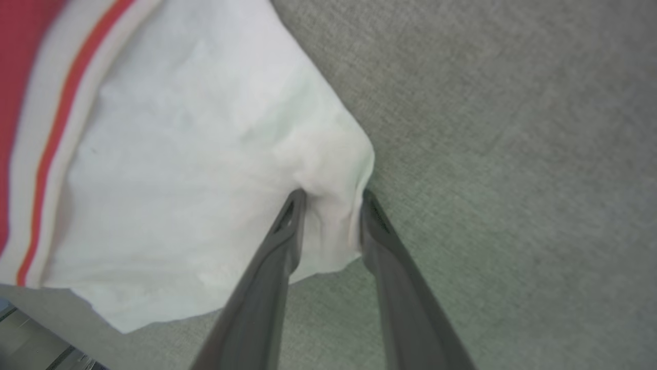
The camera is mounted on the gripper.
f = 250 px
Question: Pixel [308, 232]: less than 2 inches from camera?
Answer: Nope.

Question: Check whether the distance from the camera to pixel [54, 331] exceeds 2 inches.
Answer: Yep.

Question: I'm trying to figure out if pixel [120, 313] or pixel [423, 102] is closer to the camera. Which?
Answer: pixel [423, 102]

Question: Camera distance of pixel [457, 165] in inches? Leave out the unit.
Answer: 3

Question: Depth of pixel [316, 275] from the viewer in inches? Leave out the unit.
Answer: 4

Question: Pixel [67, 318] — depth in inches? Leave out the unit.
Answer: 5

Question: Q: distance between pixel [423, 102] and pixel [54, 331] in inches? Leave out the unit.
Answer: 9

